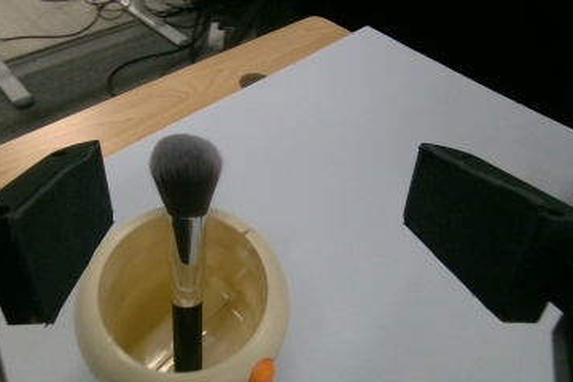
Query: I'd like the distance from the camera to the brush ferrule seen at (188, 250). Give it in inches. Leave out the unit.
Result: 6
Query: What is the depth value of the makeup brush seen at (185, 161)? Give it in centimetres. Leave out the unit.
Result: 16
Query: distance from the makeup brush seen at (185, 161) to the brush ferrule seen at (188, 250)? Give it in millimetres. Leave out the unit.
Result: 43
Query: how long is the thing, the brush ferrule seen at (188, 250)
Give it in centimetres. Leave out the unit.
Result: 4
